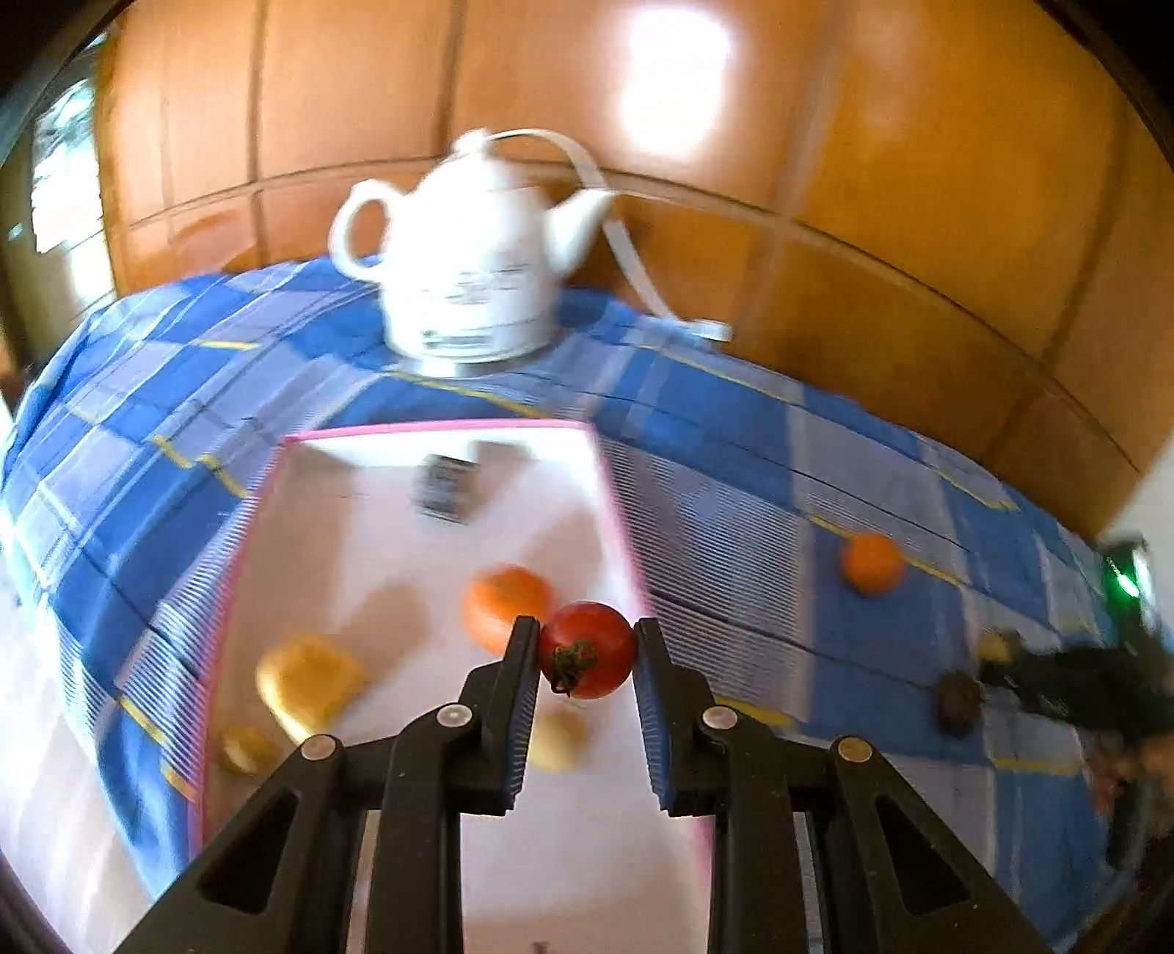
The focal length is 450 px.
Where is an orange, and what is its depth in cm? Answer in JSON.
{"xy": [507, 602], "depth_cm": 17.4}
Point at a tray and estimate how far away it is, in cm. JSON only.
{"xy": [441, 434], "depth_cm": 25.5}
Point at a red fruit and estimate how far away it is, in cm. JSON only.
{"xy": [588, 650], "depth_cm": 10.6}
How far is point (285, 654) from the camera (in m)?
0.15
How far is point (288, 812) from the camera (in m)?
0.05
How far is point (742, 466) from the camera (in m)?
0.32
